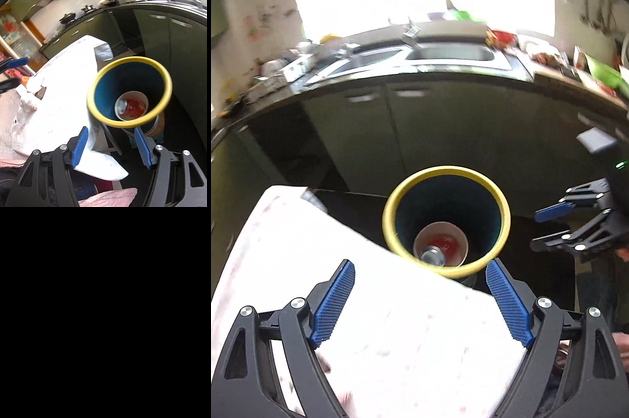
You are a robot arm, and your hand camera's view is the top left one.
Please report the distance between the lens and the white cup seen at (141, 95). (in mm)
367 mm.
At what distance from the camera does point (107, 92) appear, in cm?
Estimated at 36.8 cm.
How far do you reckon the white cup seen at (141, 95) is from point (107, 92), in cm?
That's roughly 13.5 cm.
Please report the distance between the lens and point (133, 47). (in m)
Point (133, 47) sits about 1.145 m away.
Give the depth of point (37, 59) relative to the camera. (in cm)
Roughly 119.8 cm.
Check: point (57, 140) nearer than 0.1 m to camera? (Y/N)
N.
